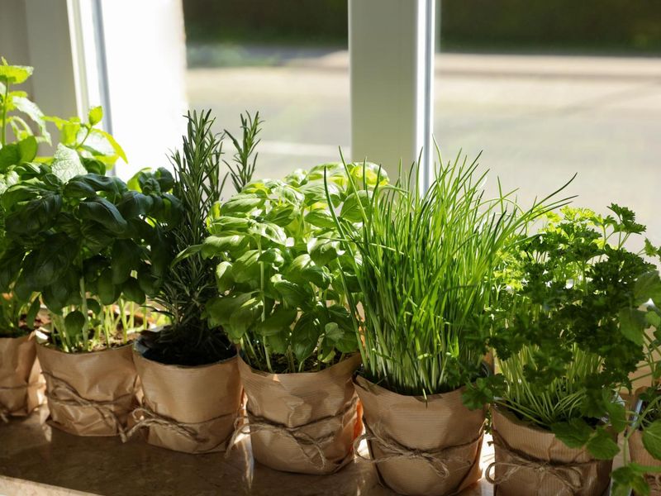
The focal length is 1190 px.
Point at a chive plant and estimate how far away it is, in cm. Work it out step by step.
Location: (430, 275)
Edge pixels: (401, 393), (458, 158)
Span in the image = √((458 − 401)² + (393 − 158)²) = 242 px
Real span ≈ 22.5 cm
Distance = focal length × real span ÷ span in the image = 1190 × 22.5 ÷ 242 = 110.6 cm
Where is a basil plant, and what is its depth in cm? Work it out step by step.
Location: (288, 268)
Edge pixels: (268, 370), (305, 172)
Span in the image = √((305 − 268)² + (370 − 172)²) = 201 px
Real span ≈ 19.1 cm
Distance = focal length × real span ÷ span in the image = 1190 × 19.1 ÷ 201 = 113.1 cm
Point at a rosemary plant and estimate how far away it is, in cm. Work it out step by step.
Location: (188, 235)
Edge pixels: (183, 364), (208, 111)
Span in the image = √((208 − 183)² + (364 − 111)²) = 254 px
Real span ≈ 26.3 cm
Distance = focal length × real span ÷ span in the image = 1190 × 26.3 ÷ 254 = 123.2 cm
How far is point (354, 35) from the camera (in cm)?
131.7
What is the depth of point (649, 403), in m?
1.091
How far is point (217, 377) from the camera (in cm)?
121.9
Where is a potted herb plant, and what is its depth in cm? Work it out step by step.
Location: (184, 293)
Edge pixels: (182, 449), (206, 112)
Span in the image = √((206 − 182)² + (449 − 112)²) = 338 px
Real span ≈ 35.1 cm
Distance = focal length × real span ÷ span in the image = 1190 × 35.1 ÷ 338 = 123.6 cm
